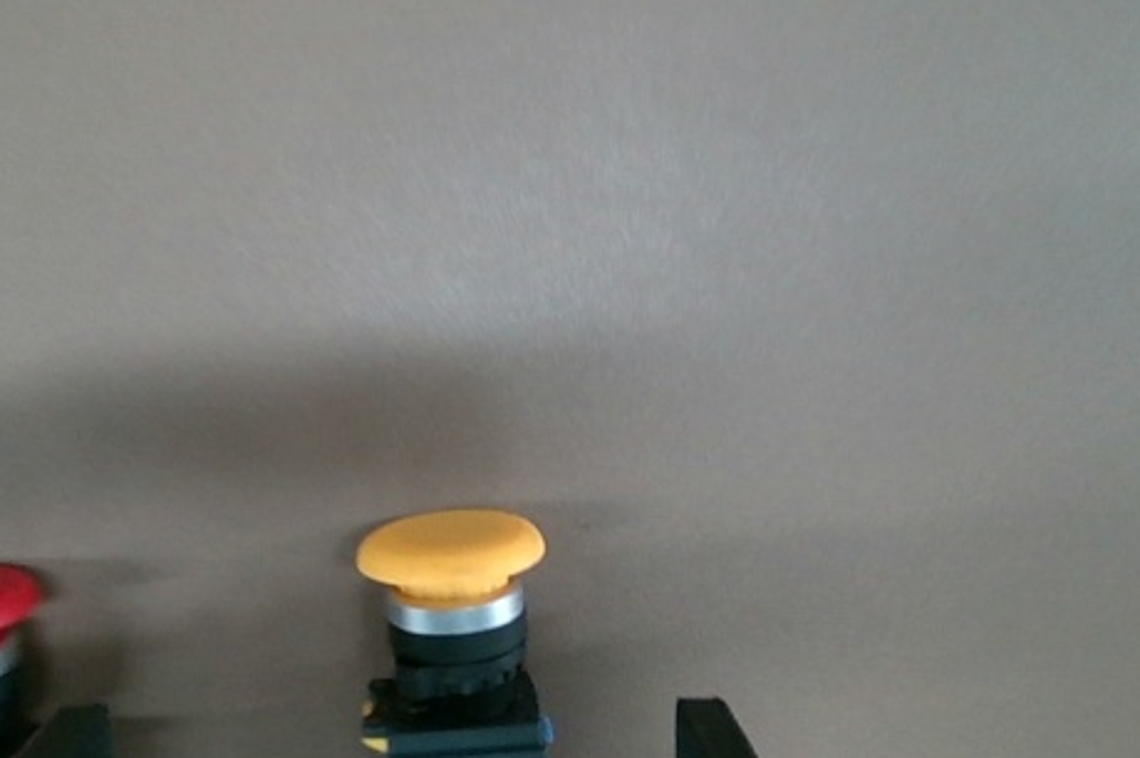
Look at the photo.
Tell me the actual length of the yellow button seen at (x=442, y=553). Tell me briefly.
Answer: Roughly 4.0 centimetres.
